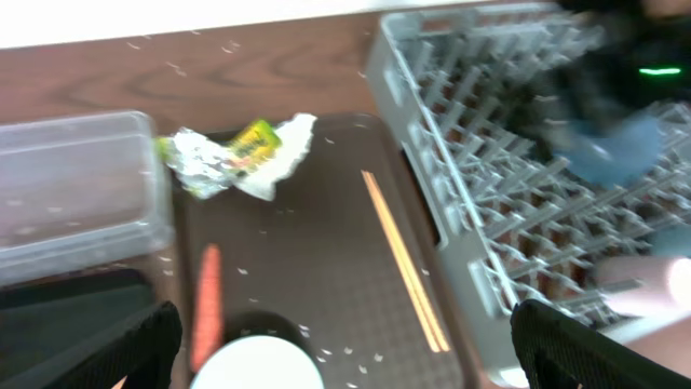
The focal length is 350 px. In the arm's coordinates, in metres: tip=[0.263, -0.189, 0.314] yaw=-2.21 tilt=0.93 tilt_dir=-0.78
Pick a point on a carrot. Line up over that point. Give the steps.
Carrot: at (207, 333)
Where the gripper would land: (293, 353)
Offset right in the image ≈ -0.085 m
Offset up in the image ≈ 0.018 m
Image right, in the arm's axes = (cos(yaw), sin(yaw)) = (cos(-2.21), sin(-2.21)) = (-0.597, -0.803)
Image up, in the arm's axes = (-sin(yaw), cos(yaw)) = (0.803, -0.597)
Move = offset right * image right + offset up * image up = -0.085 * (-0.597, -0.803) + 0.018 * (0.803, -0.597) = (0.065, 0.058) m
Goal = tip + move = (0.263, -0.189) + (0.065, 0.058) = (0.328, -0.131) m
Distance to move = sqrt(0.065^2 + 0.058^2) = 0.087 m
Lined up before the move (within 0.02 m)? 0.087 >= 0.02, so no
